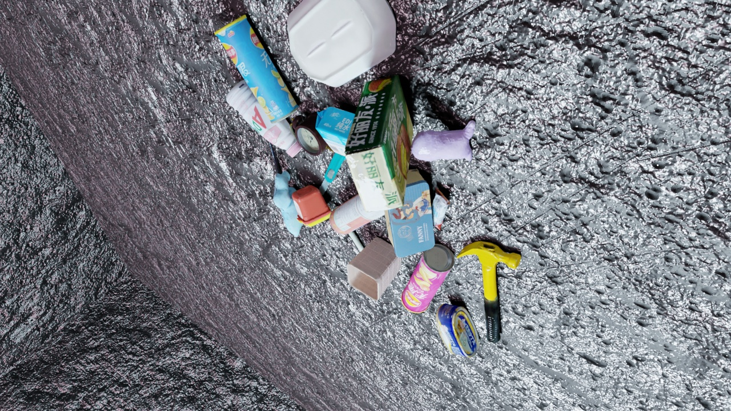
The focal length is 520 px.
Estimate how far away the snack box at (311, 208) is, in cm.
127.4
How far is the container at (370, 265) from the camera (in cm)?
124.0
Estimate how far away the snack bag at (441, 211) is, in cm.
103.0
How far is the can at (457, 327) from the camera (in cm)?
123.1
